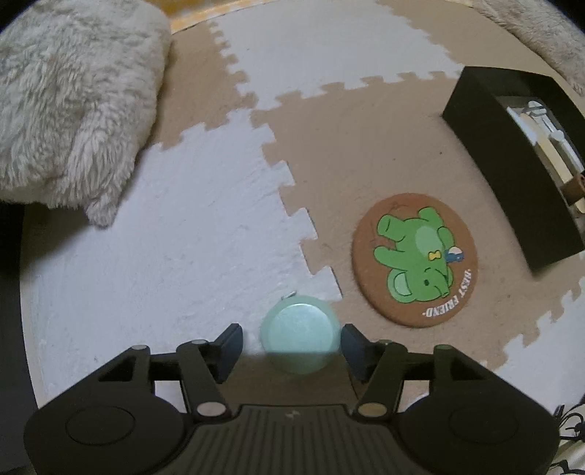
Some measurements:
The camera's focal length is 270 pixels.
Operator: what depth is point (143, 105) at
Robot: 0.185 m
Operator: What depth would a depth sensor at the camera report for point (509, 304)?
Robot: 0.168 m
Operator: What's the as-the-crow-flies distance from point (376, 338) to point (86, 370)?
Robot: 0.241 m
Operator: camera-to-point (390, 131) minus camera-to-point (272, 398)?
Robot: 0.041 m
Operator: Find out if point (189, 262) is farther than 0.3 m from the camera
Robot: Nope
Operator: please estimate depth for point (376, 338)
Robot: 0.172 m
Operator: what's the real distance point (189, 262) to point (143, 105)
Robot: 0.151 m
